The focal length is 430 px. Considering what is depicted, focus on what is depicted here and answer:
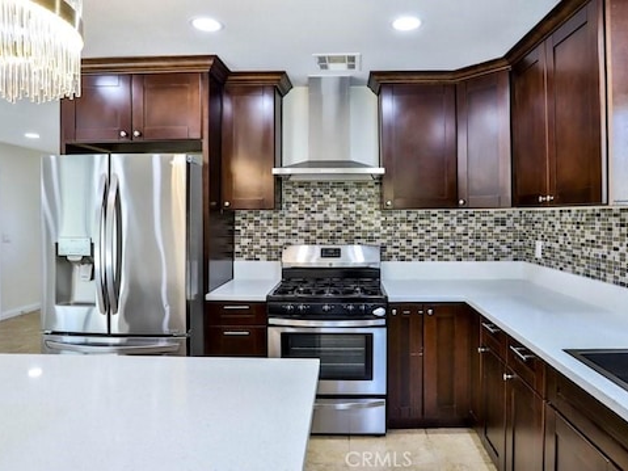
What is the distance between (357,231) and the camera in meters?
3.36

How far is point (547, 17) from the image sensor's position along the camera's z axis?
211 cm

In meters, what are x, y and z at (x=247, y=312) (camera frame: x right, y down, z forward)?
(-0.42, 0.50, 2.78)

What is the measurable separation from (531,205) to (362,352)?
4.47 feet

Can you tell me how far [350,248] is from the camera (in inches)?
130

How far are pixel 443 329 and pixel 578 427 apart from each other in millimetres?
1339

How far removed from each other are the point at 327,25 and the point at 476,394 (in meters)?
2.29

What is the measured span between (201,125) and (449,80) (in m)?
1.74

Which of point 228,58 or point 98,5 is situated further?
point 228,58

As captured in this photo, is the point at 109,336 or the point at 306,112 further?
the point at 306,112

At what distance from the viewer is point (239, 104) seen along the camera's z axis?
3118 mm

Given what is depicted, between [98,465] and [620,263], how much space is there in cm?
229

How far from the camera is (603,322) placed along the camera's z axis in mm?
1916

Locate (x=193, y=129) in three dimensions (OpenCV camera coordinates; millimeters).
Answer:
(-788, -701, 2887)

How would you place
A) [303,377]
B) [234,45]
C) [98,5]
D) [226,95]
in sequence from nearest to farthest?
[303,377] → [98,5] → [234,45] → [226,95]

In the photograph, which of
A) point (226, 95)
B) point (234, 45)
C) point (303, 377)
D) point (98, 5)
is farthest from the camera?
point (226, 95)

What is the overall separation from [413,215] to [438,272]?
483 millimetres

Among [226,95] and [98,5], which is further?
[226,95]

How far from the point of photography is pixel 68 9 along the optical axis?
1.20 metres

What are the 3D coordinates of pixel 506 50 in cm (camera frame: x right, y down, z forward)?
(120, -115, 259)

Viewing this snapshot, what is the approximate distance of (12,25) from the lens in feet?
3.92

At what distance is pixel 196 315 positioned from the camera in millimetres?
2746

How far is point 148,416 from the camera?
109 centimetres
